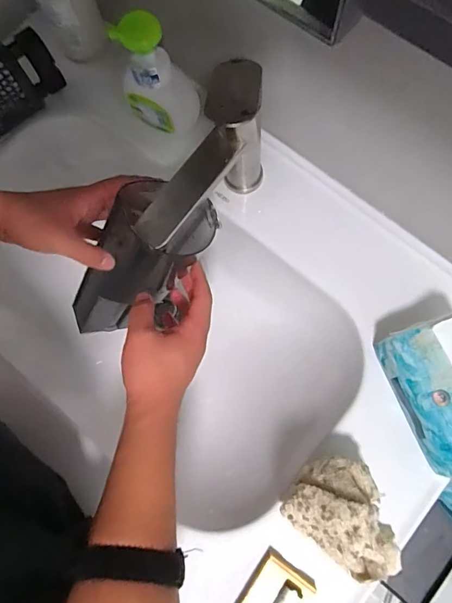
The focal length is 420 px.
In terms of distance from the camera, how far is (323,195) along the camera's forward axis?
0.510m

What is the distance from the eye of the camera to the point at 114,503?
0.323 metres

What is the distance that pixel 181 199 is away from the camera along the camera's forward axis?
42.3cm

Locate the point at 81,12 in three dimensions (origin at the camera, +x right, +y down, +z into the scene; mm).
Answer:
(-177, -354, 513)

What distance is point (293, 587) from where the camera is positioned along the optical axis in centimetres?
41.6

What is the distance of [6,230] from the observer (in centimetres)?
39.6

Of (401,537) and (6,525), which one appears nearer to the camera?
(6,525)

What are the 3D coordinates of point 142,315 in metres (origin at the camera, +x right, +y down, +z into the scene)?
(-0.078, 0.014, 0.394)

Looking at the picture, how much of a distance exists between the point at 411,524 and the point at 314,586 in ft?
0.390

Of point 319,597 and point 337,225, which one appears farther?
point 337,225

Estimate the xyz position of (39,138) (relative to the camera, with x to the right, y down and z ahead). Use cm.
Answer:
(-25.3, -22.1, 57.0)

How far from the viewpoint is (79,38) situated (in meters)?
0.548

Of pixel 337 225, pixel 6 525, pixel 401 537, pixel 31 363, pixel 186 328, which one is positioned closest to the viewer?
pixel 6 525

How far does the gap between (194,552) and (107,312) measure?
0.315m

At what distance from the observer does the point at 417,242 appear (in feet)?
1.631

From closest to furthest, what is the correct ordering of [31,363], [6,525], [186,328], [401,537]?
1. [6,525]
2. [186,328]
3. [401,537]
4. [31,363]

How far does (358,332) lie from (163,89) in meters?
0.362

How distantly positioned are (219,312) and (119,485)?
32.4 centimetres

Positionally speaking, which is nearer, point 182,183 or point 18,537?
point 18,537

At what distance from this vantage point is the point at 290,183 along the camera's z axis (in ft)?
1.707

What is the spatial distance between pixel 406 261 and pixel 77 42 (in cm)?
50.7

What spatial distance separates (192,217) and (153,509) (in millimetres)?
274

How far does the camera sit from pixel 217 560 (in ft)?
1.453
